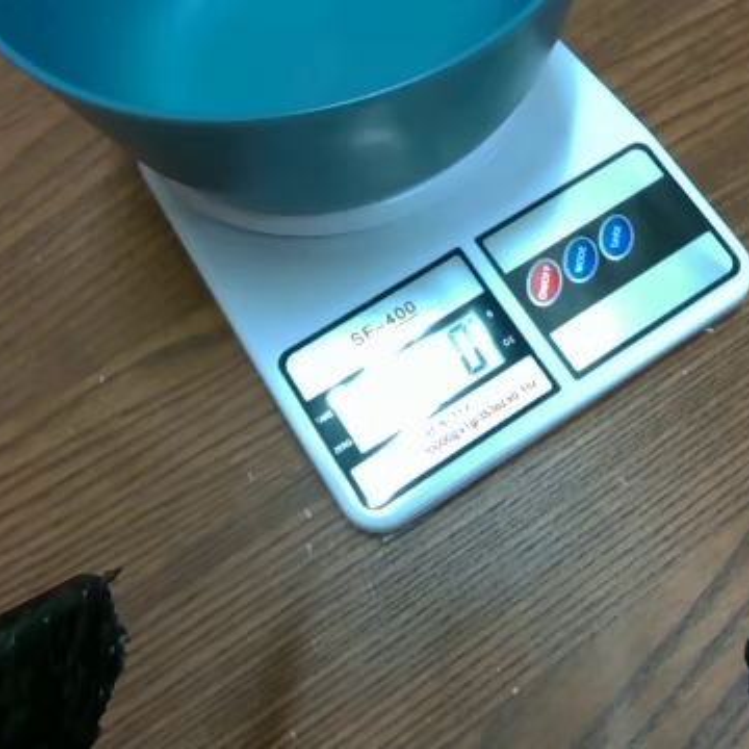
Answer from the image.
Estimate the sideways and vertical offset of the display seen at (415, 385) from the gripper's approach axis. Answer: 0.010 m left, then 0.020 m down
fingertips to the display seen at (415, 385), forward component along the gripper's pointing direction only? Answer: ~0.112 m
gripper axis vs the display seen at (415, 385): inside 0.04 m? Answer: yes
